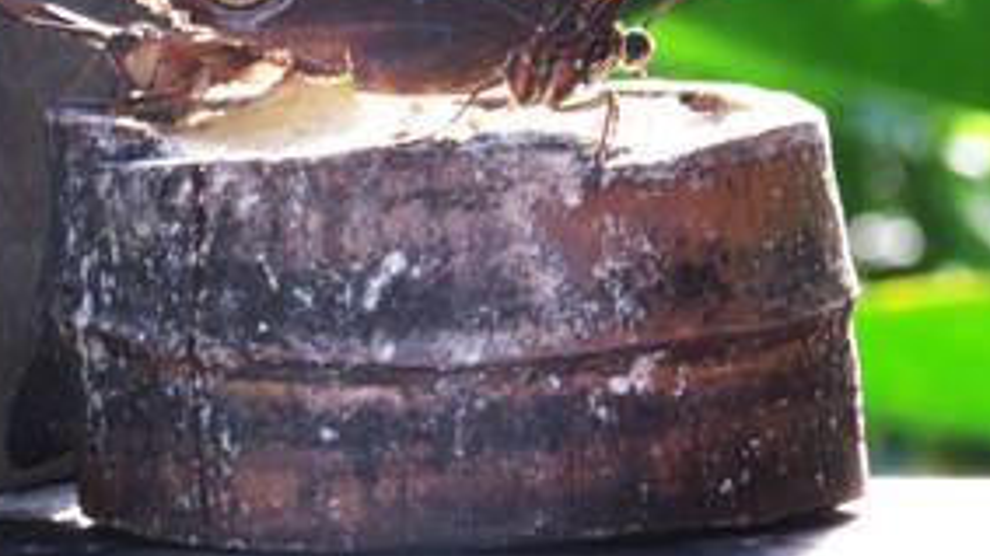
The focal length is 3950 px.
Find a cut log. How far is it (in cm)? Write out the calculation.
Location: (460, 323)
Endpoints: (61, 323), (844, 316)
Size in the image = √((844 - 61)² + (323 - 316)²) = 783 px
Actual size ≈ 9.5 cm
Depth = focal length × actual size / size in the image = 3950 × 9.5 / 783 = 47.9 cm
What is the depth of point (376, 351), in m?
0.47
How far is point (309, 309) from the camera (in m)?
0.47
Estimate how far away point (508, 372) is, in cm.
47.4
